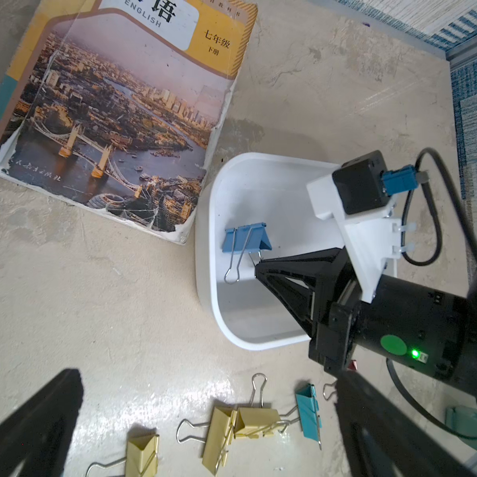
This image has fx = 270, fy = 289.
left or right of the gripper, the book?
=> Left
Distance the end effector must still advance to draw level with the book, in m?
=> 0.187 m
Could you work out how far sideways the hand must move to line up with the storage box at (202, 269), in m?
=> 0.007 m to the left
